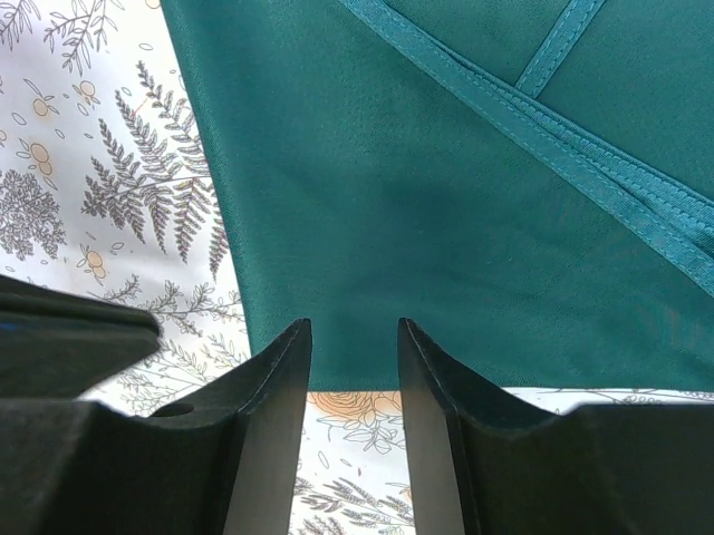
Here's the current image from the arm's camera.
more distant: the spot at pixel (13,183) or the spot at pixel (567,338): The spot at pixel (13,183).
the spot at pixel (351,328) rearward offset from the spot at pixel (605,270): 0.040 m.
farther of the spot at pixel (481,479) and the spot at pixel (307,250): The spot at pixel (307,250).
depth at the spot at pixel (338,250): 0.187 m.
